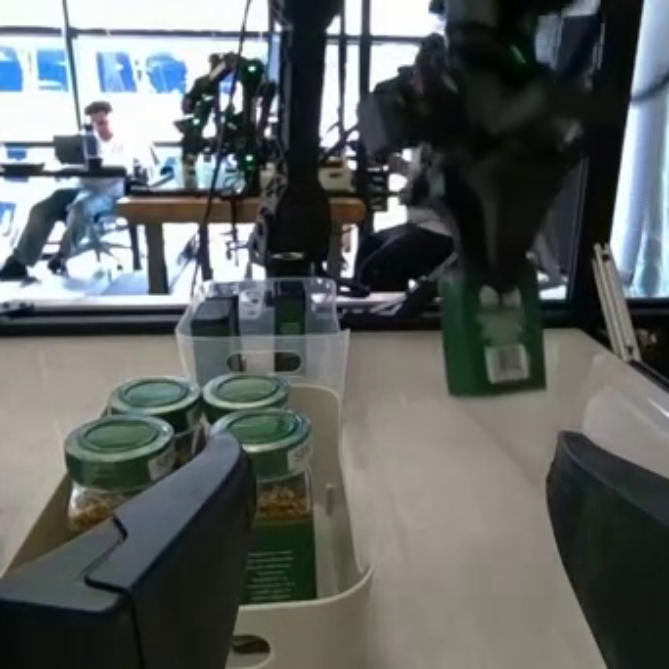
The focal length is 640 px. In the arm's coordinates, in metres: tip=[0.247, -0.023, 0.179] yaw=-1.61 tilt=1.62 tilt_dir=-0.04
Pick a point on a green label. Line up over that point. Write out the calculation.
Green label: at (280, 579)
Spot straight below the gripper: below the image
Gap right in the image ≈ -0.037 m
Gap up in the image ≈ 0.151 m
Image right, in the arm's axes = (cos(yaw), sin(yaw)) = (cos(-1.61), sin(-1.61)) = (-0.039, -0.999)
Image up, in the arm's axes = (-sin(yaw), cos(yaw)) = (0.999, -0.039)
Move = gap right · image right + gap up · image up = -0.037 · (-0.039, -0.999) + 0.151 · (0.999, -0.039) = (0.152, 0.031) m
New position = tip + move = (0.247, -0.023) + (0.152, 0.031) = (0.399, 0.008) m
Length of the move = √(0.152² + 0.031²) = 0.155 m
Lined up already (within 0.02 m)? 0.155 ≥ 0.02, so no
